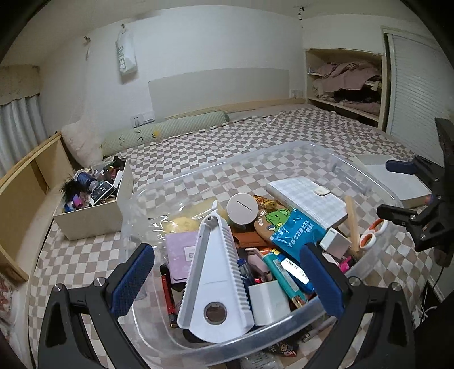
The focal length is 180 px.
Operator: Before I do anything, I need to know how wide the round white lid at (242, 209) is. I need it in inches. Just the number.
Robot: 1.9
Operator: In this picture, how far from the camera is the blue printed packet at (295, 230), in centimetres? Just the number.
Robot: 22.7
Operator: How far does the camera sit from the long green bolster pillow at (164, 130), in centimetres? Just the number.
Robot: 103.4
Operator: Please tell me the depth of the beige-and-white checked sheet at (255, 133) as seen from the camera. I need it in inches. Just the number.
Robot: 36.5
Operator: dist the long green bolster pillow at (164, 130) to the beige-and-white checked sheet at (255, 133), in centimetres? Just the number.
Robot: 57.6
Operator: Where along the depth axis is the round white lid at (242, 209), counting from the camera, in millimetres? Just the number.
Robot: 267
